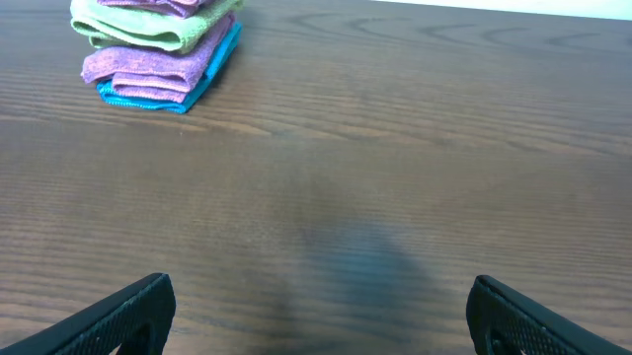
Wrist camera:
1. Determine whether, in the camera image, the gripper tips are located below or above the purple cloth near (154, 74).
below
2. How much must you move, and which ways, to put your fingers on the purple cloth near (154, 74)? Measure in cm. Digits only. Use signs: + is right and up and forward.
-15.5, 2.8, 24.2
